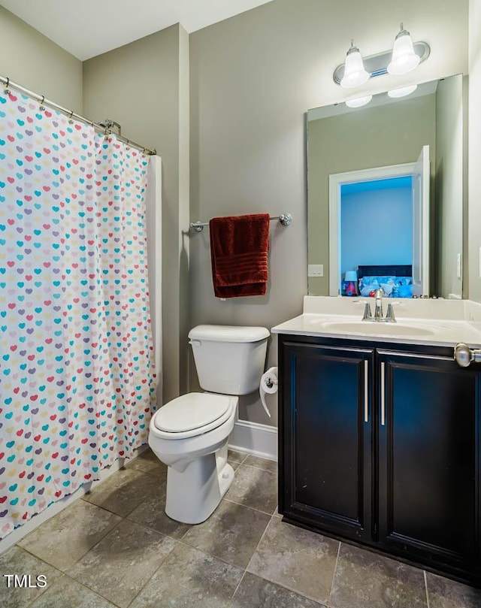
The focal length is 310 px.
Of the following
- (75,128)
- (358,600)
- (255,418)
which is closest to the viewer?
(358,600)

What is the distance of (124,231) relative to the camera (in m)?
1.79

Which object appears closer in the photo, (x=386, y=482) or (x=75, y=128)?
(x=386, y=482)

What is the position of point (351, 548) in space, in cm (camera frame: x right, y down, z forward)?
(44, 97, 124)

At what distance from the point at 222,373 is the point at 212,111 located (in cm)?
164

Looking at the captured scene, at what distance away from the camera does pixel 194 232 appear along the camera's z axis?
2.06 metres

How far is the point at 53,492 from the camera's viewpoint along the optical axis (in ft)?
4.64

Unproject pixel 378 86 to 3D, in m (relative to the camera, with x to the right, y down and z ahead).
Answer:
(0.70, -1.10, 1.58)

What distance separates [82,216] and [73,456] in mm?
1167

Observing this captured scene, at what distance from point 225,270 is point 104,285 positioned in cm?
67

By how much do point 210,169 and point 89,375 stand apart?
1416 millimetres

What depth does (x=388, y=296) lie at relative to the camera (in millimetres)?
1604

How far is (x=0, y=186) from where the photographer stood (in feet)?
3.99

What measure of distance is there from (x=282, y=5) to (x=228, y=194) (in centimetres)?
108

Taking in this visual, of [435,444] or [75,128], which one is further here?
[75,128]

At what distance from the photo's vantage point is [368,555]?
1.21 m

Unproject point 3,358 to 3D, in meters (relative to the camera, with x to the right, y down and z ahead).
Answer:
(-0.93, 0.22, 1.22)

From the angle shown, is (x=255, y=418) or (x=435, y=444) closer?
(x=435, y=444)

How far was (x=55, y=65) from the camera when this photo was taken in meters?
2.11

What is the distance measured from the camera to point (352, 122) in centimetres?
163

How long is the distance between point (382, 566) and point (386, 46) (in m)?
2.30

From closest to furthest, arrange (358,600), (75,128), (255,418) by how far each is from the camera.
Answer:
(358,600)
(75,128)
(255,418)

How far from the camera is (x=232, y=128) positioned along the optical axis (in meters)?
1.93
